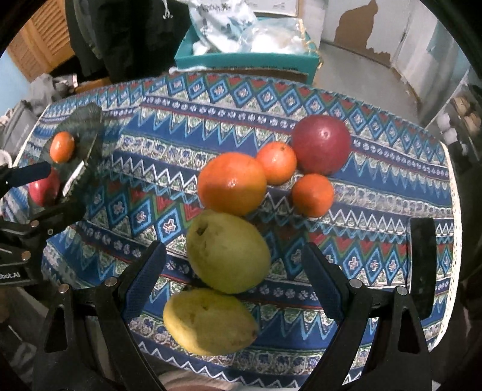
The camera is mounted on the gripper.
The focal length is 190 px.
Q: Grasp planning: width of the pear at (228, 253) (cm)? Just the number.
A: 6.7
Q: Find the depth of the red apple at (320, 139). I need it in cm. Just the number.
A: 15.7
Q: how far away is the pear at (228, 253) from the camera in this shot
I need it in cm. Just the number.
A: 12.1
